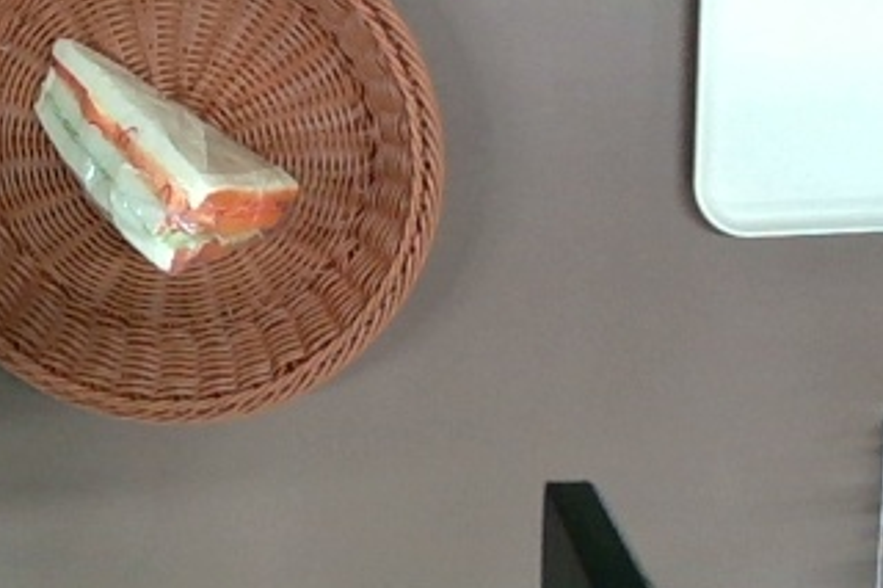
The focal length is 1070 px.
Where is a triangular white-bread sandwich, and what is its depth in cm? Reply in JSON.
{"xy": [219, 191], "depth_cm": 49.7}
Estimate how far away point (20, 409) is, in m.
0.65
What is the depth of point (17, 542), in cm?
67.3
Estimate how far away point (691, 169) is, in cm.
62.6
